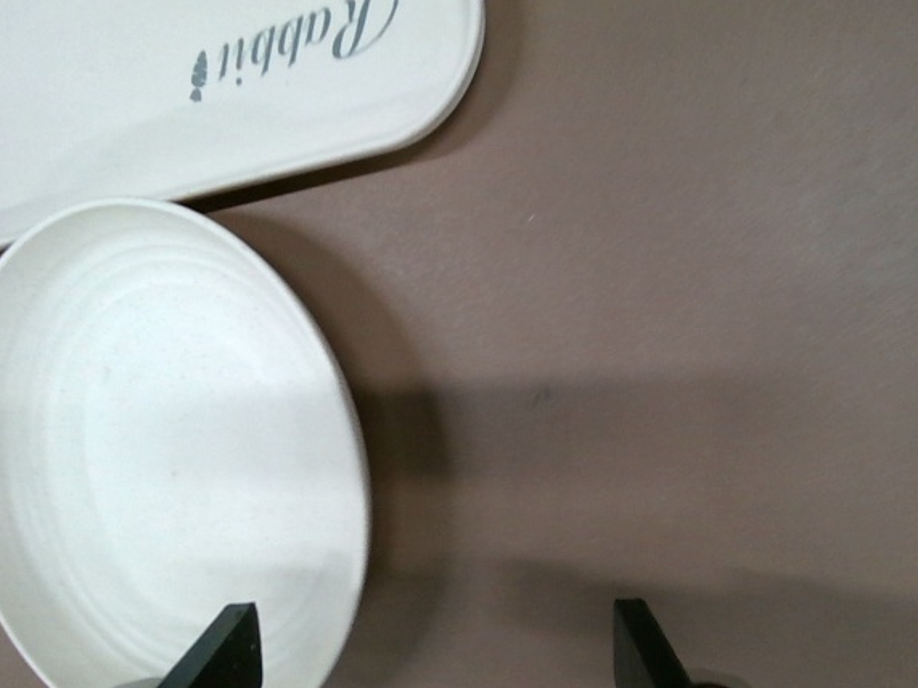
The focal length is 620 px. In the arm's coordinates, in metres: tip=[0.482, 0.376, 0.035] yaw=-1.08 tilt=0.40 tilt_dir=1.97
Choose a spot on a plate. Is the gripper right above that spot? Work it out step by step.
Plate: pixel (161, 449)
Spot straight below the gripper: (490, 565)
Error right in the image: about -0.139 m
Error up in the image: about 0.030 m
Image right, in the arm's axes = (cos(yaw), sin(yaw)) = (cos(-1.08), sin(-1.08)) = (0.471, -0.882)
Image up, in the arm's axes = (-sin(yaw), cos(yaw)) = (0.882, 0.471)
Move = error right * image right + error up * image up = -0.139 * (0.471, -0.882) + 0.030 * (0.882, 0.471) = (-0.039, 0.137) m
Goal = tip + move = (0.482, 0.376) + (-0.039, 0.137) = (0.443, 0.513) m
Distance to move = sqrt((-0.039)^2 + 0.137^2) = 0.142 m
Lined up (within 0.02 m)? 0.142 >= 0.02, so no
